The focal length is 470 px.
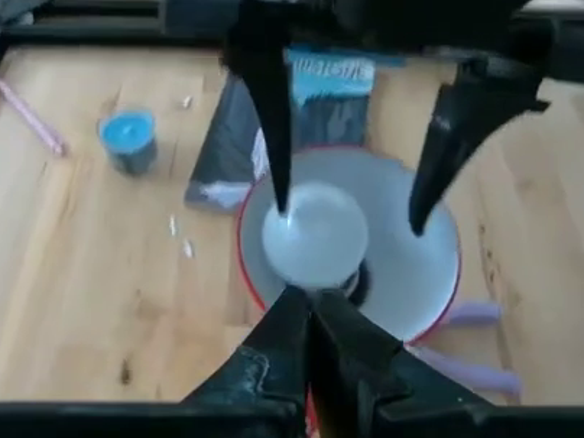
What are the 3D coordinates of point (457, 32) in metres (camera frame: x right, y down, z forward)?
(0.050, -0.057, 0.145)

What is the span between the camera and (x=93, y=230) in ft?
1.302

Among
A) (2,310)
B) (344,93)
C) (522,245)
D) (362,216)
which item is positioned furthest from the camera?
(344,93)

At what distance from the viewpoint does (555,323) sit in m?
0.377

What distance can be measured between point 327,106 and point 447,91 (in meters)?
0.271

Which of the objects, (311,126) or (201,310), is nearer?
(201,310)

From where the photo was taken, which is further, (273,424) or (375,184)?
(375,184)

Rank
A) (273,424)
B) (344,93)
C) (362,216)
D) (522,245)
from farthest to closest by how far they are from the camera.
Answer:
(344,93), (522,245), (362,216), (273,424)

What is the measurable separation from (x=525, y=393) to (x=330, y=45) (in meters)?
0.292

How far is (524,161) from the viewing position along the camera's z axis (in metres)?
0.467

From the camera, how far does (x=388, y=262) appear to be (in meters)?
0.269

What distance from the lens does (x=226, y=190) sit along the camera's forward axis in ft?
1.371

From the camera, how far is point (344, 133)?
0.462 metres

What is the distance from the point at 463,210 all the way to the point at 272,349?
39.3 cm

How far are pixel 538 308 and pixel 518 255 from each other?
4.9cm

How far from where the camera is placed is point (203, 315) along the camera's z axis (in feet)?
1.186

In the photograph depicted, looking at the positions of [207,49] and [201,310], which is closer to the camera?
[201,310]

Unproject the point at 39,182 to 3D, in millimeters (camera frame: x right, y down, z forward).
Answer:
(-234, -34, 420)

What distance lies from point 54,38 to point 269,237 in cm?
42.1

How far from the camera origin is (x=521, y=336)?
36.9 cm

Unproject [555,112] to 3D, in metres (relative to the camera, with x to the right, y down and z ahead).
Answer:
(0.277, -0.113, 0.508)

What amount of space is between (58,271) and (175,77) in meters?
0.244

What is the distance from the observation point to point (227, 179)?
1.392 feet
